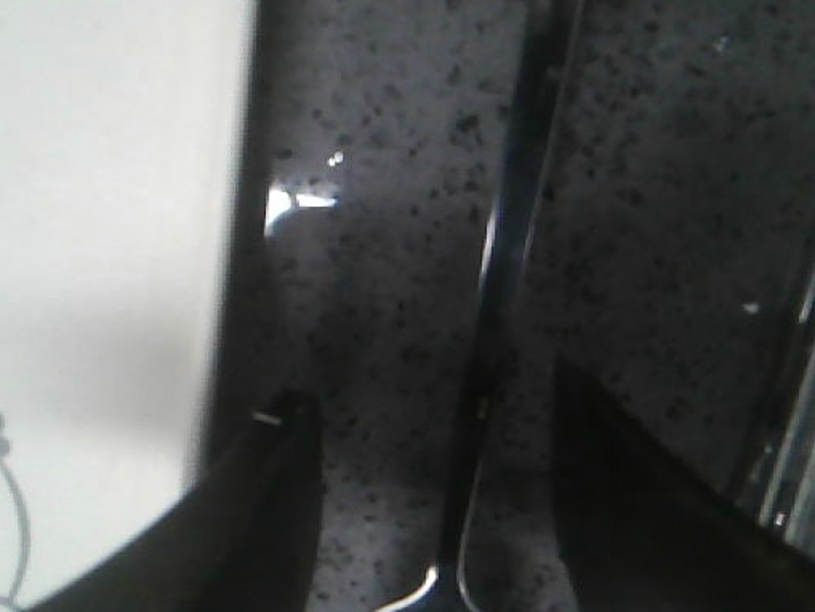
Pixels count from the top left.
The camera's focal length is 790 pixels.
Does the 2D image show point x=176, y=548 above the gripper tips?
No.

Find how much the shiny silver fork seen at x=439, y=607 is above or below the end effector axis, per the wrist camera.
45 millimetres down.

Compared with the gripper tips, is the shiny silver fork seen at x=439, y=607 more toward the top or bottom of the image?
Bottom.

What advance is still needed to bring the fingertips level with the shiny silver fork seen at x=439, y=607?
14 millimetres.

